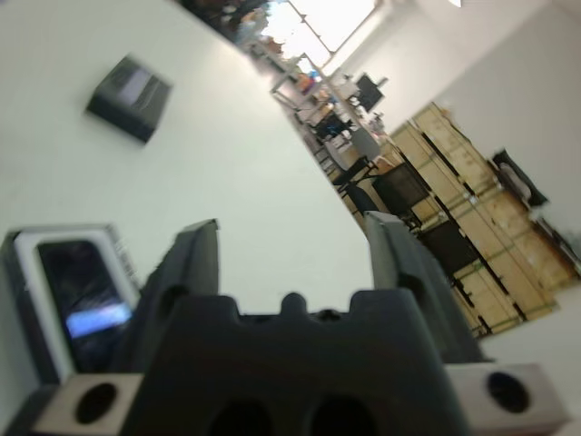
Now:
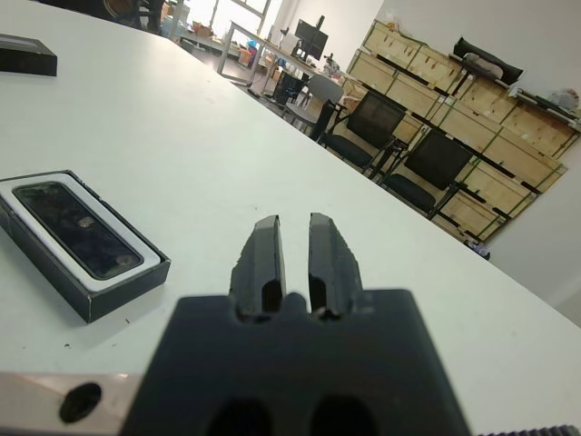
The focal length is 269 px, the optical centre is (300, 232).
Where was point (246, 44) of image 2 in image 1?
[308, 73]
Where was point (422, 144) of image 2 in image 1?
[435, 229]
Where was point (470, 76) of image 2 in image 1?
[499, 186]
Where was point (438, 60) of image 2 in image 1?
[476, 159]
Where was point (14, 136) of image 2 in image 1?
[61, 139]
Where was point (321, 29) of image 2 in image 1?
[381, 89]
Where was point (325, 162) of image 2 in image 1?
[354, 238]
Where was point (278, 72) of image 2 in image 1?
[327, 107]
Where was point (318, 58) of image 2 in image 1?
[368, 112]
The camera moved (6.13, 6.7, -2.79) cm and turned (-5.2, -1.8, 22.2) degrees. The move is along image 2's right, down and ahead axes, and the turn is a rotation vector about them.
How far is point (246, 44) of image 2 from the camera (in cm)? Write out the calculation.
Match in image 1: (308, 73)
Lens distortion: small
Without the rotation = (308, 73) rotated by (5.2, 1.8, -22.2) degrees = (248, 47)
Shift in y = 47 - 44 = 3 px, too small to triangulate
Depth by eye ~ 434.8 cm
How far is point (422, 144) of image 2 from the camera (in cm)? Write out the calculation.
Match in image 1: (435, 229)
Lens distortion: small
Without the rotation = (435, 229) rotated by (5.2, 1.8, -22.2) degrees = (431, 151)
Shift in x = 431 - 422 = 9 px, too small to triangulate
Depth by eye ~ 231.6 cm
